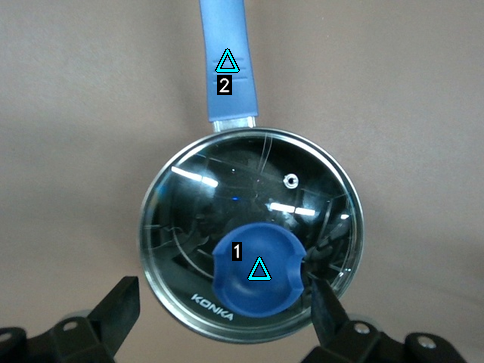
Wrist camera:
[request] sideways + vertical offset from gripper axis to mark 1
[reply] right by 2.0 centimeters, up by 1.0 centimeters
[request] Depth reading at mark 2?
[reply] 19.9 centimeters
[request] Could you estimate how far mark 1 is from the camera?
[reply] 17.8 centimeters
